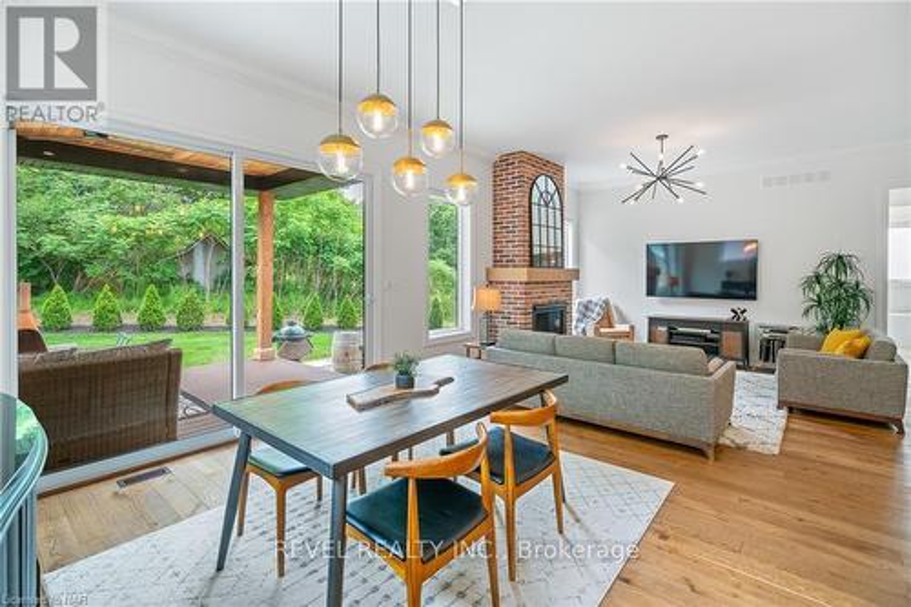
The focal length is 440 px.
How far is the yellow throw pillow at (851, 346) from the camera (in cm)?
385.5
